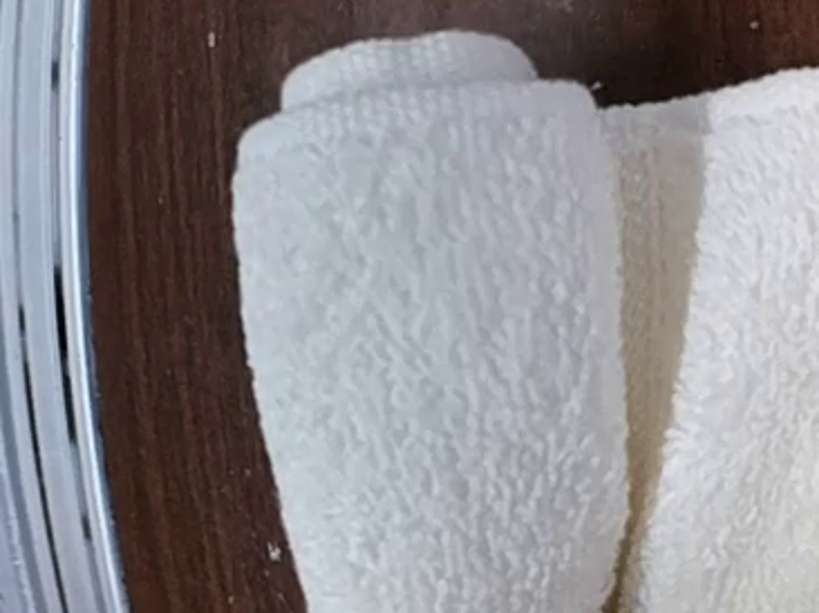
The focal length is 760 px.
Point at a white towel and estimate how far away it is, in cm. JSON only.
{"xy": [428, 408], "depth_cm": 7.0}
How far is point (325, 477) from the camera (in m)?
0.073
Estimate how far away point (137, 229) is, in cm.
15.9
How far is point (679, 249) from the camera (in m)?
0.079
